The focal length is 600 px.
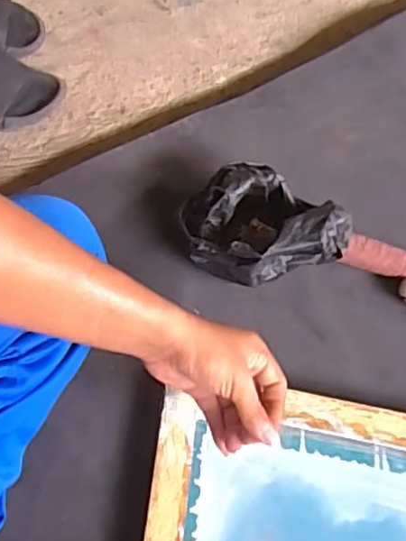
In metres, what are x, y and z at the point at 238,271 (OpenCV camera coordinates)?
(0.036, -0.002, 0.675)

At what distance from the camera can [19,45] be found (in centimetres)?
84.5

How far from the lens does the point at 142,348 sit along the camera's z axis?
513 mm

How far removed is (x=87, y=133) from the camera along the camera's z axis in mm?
825

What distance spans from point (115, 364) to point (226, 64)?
52.0cm

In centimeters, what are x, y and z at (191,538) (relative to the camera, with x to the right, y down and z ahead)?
(-1.6, 24.6, 61.5)

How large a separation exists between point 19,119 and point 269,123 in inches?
13.91

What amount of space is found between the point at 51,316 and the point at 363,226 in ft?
1.544

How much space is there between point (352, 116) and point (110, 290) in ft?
1.746

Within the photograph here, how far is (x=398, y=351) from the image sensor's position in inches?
28.97

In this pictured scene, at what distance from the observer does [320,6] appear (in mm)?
1013

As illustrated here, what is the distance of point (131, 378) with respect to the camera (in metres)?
0.674

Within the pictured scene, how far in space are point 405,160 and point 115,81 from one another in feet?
1.410

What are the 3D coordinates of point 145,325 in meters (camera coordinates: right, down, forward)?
(-0.049, 0.043, 0.498)

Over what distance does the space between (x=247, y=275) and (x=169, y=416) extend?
170mm

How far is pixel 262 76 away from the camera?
91.5 cm

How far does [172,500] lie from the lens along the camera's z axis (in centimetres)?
59.4

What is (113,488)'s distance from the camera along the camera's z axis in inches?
24.64
